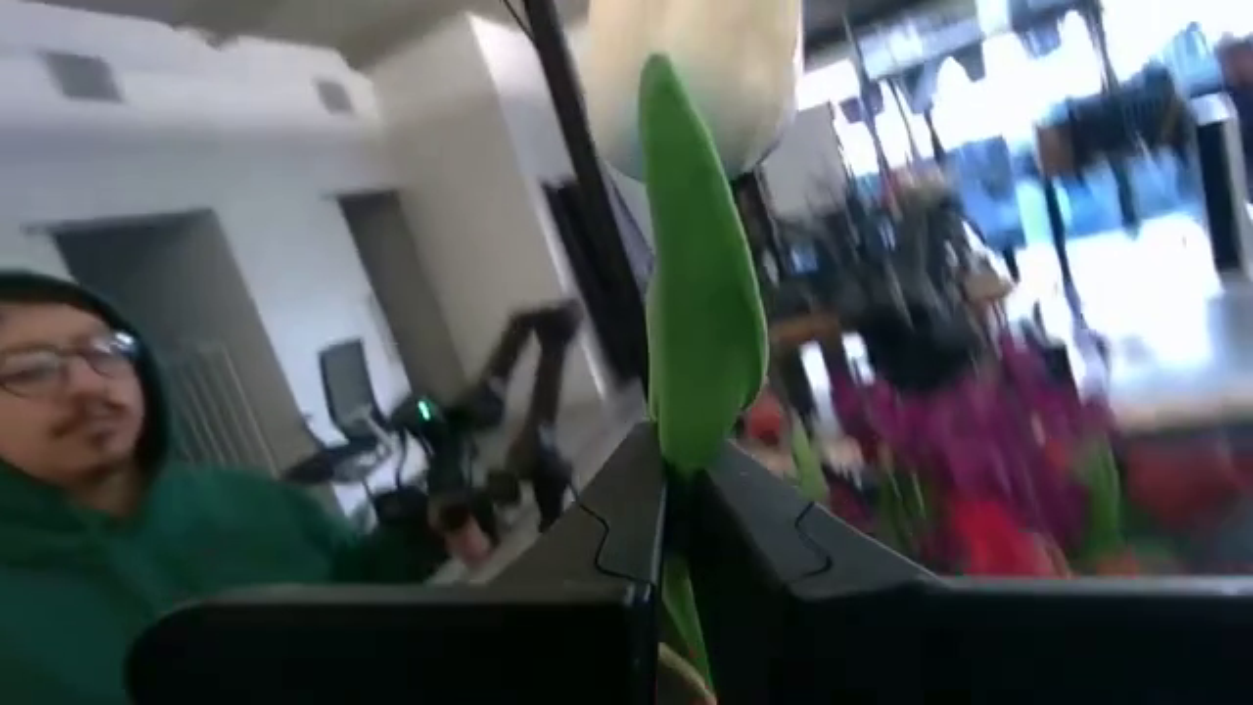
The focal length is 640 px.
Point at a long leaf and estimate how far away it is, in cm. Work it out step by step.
Pixel: (699, 277)
Opposite edges: (654, 264), (751, 261)
Size in the image = √((751 − 654)² + (264 − 261)²) = 97 px
Physical size ≈ 1.3 cm
Distance = focal length × physical size / size in the image = 640 × 1.3 / 97 = 8.6 cm
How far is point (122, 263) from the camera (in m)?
3.45
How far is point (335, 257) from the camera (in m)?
4.40
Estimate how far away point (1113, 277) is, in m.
3.14
